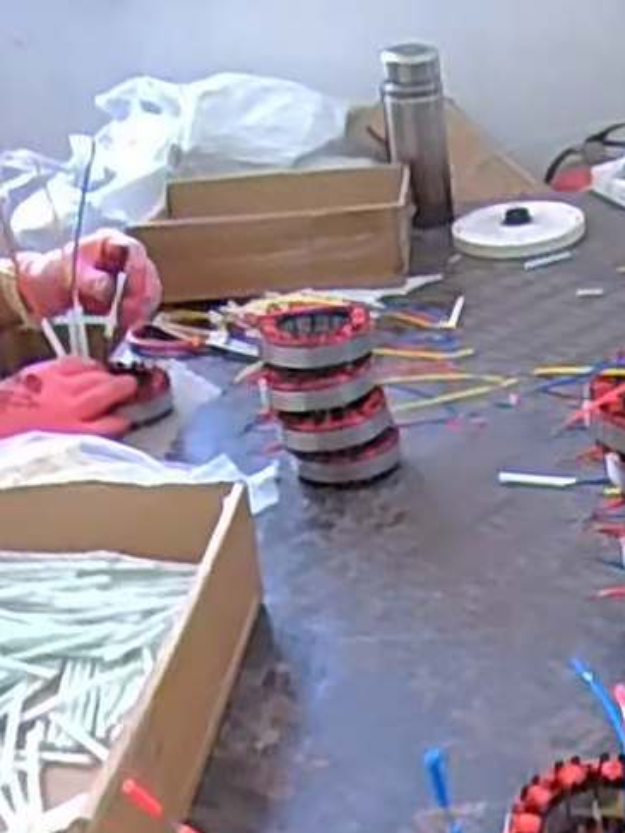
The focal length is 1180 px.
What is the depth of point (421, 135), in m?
1.43
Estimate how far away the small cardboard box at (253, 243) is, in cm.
136.9
